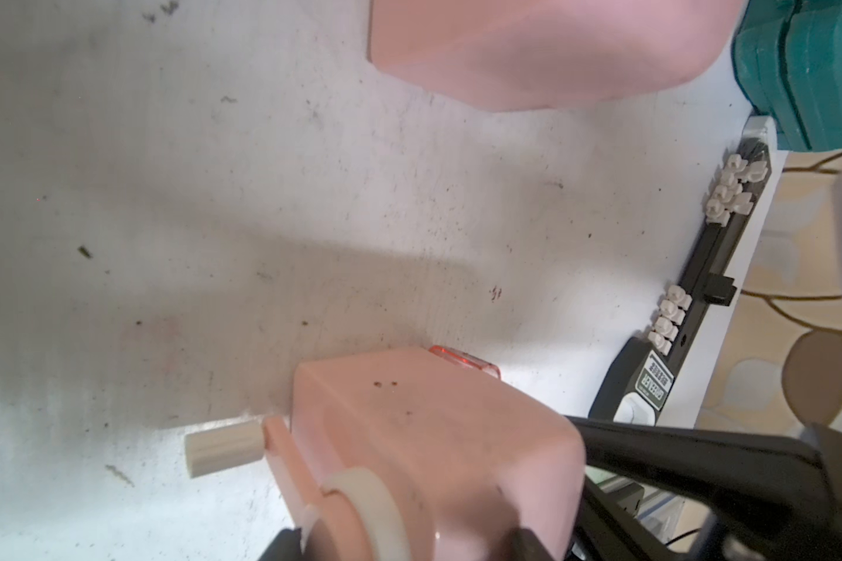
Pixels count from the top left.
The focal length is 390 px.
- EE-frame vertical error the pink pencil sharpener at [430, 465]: 0.02 m up
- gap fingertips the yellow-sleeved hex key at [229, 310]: yellow-sleeved hex key not found
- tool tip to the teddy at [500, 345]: not in this picture
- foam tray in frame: NO
